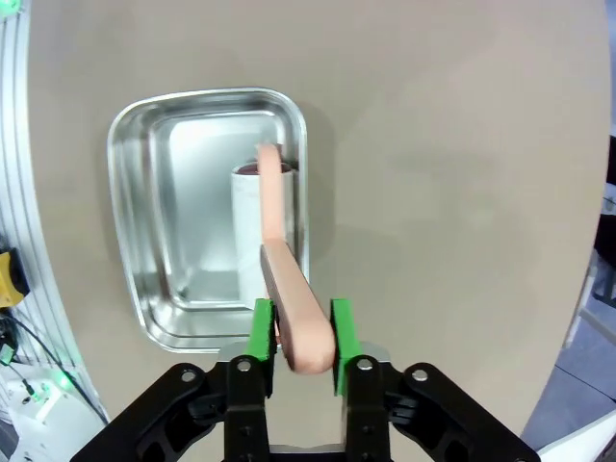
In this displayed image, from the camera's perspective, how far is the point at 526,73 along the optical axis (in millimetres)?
250

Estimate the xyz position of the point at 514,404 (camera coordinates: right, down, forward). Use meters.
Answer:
(0.290, 0.237, 0.393)

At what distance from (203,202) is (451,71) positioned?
22.8 centimetres

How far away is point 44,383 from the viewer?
1.524ft

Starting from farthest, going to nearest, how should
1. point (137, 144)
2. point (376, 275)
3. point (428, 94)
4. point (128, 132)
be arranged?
point (376, 275), point (428, 94), point (137, 144), point (128, 132)

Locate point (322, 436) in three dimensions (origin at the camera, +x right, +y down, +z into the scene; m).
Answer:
(0.016, 0.237, 0.369)

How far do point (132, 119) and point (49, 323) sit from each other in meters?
0.458

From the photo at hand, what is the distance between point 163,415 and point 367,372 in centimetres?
6.0

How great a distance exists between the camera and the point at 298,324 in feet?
0.405

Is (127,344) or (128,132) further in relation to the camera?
(127,344)

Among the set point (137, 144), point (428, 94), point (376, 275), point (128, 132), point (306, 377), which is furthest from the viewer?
point (306, 377)

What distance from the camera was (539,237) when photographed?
12.02 inches

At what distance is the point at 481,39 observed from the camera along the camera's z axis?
0.783ft

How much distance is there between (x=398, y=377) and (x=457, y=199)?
8.77 inches

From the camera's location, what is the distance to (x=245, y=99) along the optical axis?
0.692ft

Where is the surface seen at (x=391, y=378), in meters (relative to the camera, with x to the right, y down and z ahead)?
(0.026, 0.044, 0.101)

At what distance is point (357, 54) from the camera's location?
9.43 inches

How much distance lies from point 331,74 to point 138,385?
35.6 cm

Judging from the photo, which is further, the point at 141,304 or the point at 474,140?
the point at 474,140

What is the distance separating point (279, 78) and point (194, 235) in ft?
0.460

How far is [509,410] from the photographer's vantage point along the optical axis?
396 millimetres

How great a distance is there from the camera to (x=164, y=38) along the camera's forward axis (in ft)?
0.728

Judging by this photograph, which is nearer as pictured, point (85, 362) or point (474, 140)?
point (474, 140)
